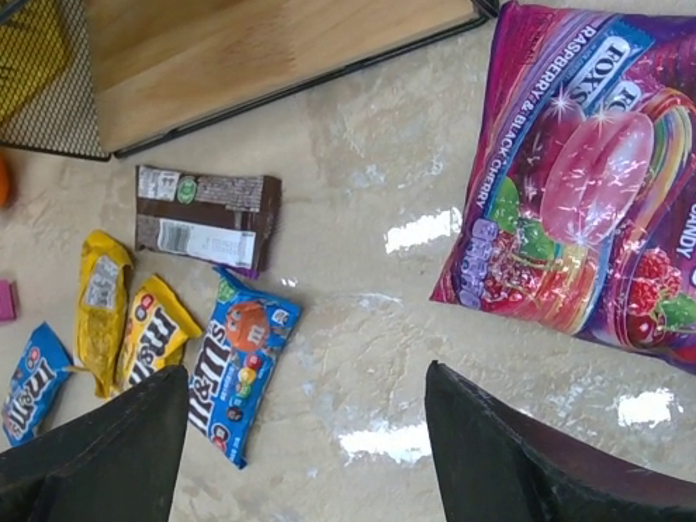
Sorting detections by x descending, would the brown packet at (208, 217) come after or before an object sitting exactly at the image centre?
after
If a printed copy of the photo were rotated by 180 degrees once, where would the brown packet at (208, 217) be, left or right?
right
If this photo were flipped upside down, would the brown packet at (208, 217) appear below the blue packet at (252, 322)?
yes
